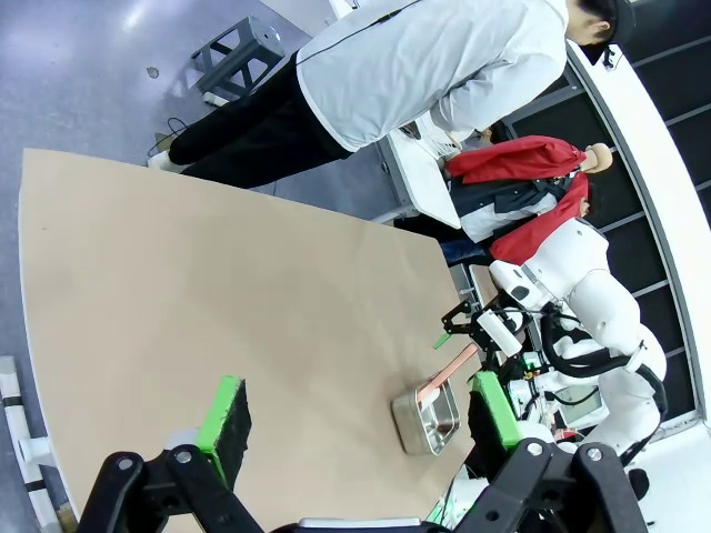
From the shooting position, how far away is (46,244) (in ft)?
0.909

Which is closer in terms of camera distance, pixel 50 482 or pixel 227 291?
pixel 227 291

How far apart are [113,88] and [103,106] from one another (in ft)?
0.415

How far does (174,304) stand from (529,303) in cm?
49.1

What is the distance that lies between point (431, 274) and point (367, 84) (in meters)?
0.527

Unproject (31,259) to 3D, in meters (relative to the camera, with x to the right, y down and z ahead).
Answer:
(-0.271, -0.012, 0.262)

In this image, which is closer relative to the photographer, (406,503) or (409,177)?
(406,503)

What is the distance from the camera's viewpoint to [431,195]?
4.850 feet

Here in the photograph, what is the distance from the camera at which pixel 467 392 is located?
1010 millimetres

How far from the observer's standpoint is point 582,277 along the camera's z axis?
57.2cm

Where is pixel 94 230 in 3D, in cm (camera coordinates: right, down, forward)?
(-24.6, -4.0, 32.7)

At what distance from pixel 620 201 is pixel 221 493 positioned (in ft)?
15.371

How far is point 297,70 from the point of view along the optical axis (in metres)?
0.914

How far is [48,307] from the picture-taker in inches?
10.42

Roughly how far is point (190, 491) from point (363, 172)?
3216mm

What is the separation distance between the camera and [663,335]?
133.75 inches

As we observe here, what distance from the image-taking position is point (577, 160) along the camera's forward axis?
1.683m

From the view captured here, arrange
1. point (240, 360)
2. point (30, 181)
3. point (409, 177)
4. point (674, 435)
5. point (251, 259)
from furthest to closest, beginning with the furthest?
point (674, 435), point (409, 177), point (251, 259), point (240, 360), point (30, 181)

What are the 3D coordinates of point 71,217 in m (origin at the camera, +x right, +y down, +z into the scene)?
(-0.262, -0.052, 0.308)

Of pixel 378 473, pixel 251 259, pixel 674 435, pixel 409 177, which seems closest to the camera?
pixel 251 259

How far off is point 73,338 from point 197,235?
19.8 centimetres

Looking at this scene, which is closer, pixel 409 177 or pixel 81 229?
pixel 81 229

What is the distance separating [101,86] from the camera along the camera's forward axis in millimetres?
1314
